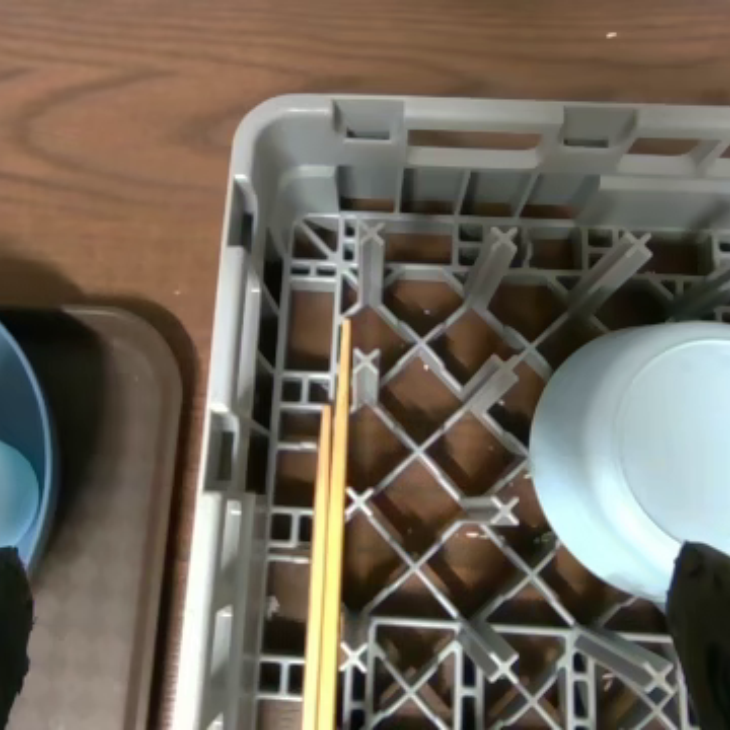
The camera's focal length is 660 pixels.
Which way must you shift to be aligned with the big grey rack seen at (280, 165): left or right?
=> Left
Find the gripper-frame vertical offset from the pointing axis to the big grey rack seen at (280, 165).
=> 1in up
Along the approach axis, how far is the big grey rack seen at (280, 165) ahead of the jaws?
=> 9in
